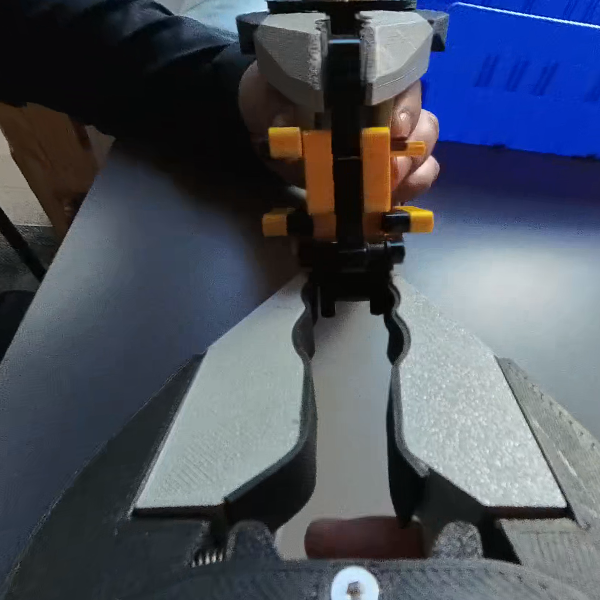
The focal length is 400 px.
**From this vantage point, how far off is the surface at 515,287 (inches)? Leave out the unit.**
9.7

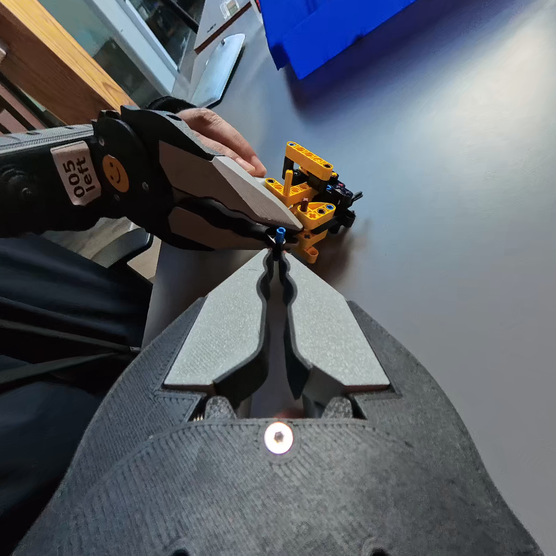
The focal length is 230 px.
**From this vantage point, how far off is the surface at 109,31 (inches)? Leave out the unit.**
125.7

